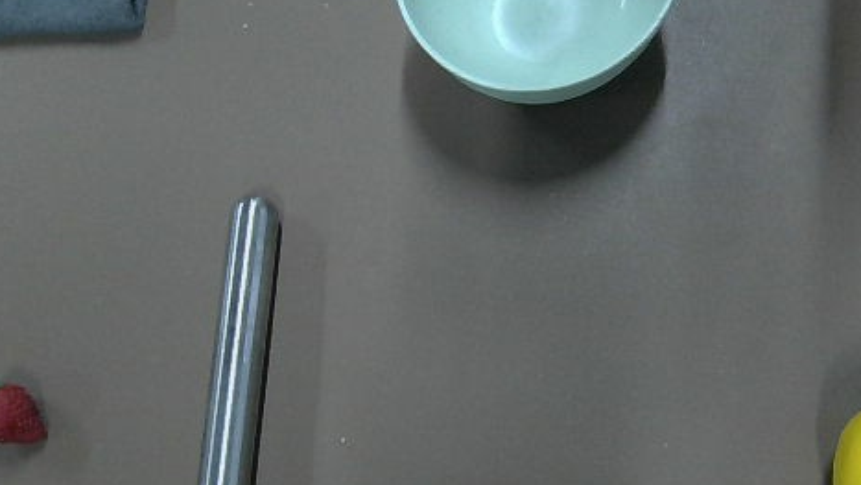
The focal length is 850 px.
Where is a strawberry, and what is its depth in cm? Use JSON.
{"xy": [4, 414], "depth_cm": 42.8}
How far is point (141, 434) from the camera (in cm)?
44.2
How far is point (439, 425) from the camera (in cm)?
42.0
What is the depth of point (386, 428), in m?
0.42
